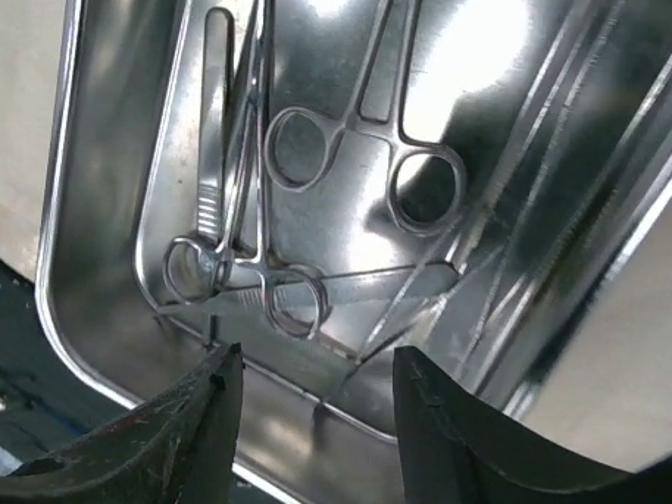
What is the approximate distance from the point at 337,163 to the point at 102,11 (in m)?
0.083

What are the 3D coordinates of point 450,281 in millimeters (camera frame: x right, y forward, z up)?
(38, 189, -10)

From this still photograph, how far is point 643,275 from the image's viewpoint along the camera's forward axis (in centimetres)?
16.6

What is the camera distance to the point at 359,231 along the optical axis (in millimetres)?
196

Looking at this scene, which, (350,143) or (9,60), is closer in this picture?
(350,143)

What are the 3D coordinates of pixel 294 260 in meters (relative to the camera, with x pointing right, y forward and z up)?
(-0.015, 0.210, -0.003)

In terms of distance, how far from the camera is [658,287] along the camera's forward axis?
0.166 m

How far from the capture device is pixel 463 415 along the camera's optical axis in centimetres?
9.6

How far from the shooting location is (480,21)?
0.533 ft

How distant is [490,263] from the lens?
182 mm

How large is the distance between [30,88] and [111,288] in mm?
86

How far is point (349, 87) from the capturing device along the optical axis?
0.182 m

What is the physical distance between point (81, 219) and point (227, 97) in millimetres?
66

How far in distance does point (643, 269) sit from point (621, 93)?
50mm

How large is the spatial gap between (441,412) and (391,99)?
0.110 meters

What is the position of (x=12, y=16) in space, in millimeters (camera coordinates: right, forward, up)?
(-123, 221, 89)

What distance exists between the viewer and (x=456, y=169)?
0.178 metres

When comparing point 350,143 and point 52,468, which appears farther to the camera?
point 350,143

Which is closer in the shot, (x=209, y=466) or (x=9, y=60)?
(x=209, y=466)

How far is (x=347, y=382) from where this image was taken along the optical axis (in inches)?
8.56

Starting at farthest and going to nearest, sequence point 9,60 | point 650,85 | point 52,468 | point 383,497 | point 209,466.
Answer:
point 9,60, point 383,497, point 650,85, point 209,466, point 52,468

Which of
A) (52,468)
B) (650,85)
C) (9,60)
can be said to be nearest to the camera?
(52,468)

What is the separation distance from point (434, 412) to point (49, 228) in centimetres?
14.8
